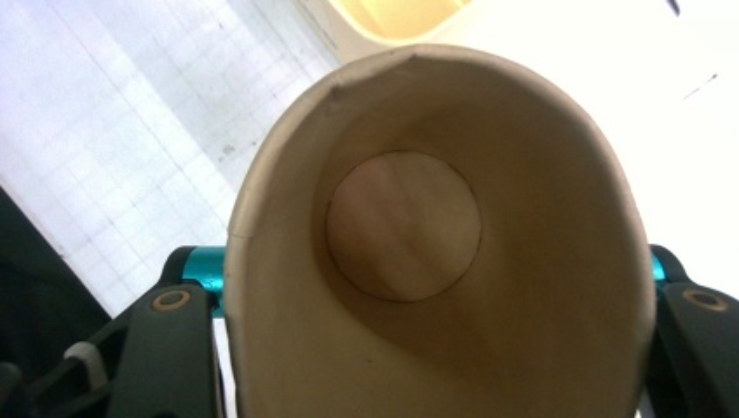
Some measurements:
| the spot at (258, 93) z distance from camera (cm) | 29 |
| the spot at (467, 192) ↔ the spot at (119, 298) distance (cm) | 30 |
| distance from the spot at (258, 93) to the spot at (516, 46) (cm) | 20 |
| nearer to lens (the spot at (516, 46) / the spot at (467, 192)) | spot at (467, 192) |
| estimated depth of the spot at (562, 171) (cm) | 7 |
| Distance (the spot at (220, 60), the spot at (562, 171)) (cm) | 29 |
